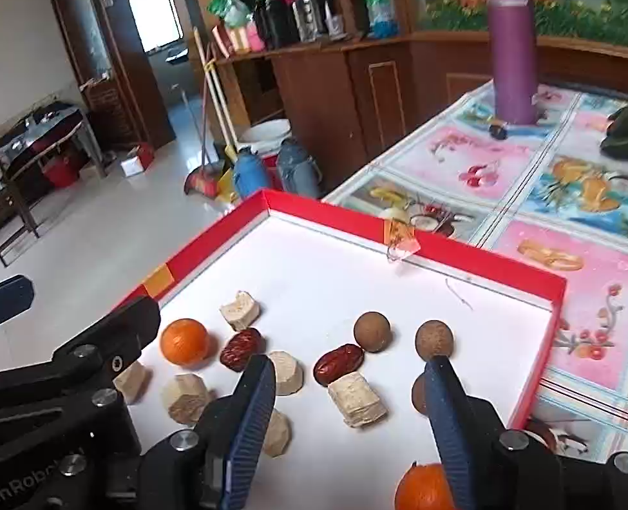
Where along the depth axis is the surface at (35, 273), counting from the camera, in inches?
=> The surface at (35, 273) lies at roughly 85.2 inches from the camera.
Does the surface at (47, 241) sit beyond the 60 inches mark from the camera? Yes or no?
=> Yes
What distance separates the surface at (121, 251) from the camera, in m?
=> From the viewpoint of this photo, the surface at (121, 251) is 2.046 metres away.
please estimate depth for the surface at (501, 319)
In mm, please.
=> The camera sees the surface at (501, 319) at a depth of 228 millimetres.
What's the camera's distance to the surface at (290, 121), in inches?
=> In camera coordinates, the surface at (290, 121) has a depth of 69.5 inches.
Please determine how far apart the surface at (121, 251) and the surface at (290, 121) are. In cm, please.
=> Straight-line distance, the surface at (121, 251) to the surface at (290, 121): 117.0 centimetres.
